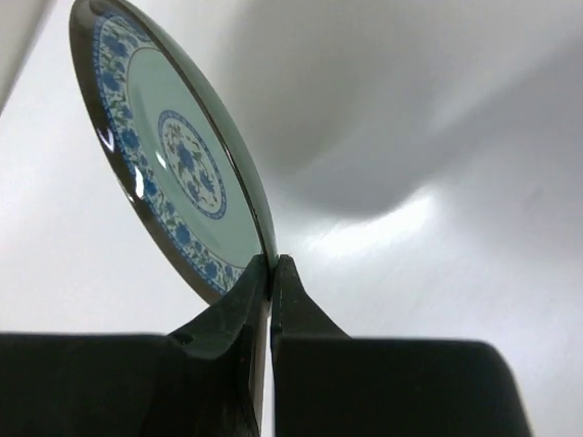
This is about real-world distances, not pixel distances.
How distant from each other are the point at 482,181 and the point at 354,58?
0.313 ft

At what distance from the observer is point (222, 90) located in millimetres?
274

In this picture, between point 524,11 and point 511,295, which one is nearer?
point 524,11

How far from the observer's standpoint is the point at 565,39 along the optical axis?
172 mm

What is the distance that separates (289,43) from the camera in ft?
0.79

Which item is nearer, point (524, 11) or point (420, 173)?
point (524, 11)

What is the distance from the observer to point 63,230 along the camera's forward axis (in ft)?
1.43

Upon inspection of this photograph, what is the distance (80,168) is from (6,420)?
0.41 metres

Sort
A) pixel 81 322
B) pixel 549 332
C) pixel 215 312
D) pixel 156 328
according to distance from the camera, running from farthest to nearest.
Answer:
pixel 81 322
pixel 156 328
pixel 549 332
pixel 215 312

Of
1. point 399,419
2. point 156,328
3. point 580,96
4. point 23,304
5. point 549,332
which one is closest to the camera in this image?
point 399,419

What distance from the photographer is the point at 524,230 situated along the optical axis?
201 millimetres

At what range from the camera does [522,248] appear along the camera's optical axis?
20.3cm

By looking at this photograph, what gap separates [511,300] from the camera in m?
0.21

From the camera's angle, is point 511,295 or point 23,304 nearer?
point 511,295

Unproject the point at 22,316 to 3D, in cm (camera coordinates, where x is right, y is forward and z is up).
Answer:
(-38.1, 56.1, -13.8)

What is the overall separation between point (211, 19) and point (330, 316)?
0.21 meters

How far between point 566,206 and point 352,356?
200 mm

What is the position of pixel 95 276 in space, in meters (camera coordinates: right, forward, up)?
(-0.211, 0.427, -0.062)

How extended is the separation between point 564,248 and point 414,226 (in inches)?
2.87

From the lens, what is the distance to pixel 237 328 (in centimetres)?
8.1

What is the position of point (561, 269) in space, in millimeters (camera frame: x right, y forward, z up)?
(133, 197, -25)

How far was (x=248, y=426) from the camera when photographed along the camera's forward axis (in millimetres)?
69

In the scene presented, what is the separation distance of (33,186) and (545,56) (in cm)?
48.9
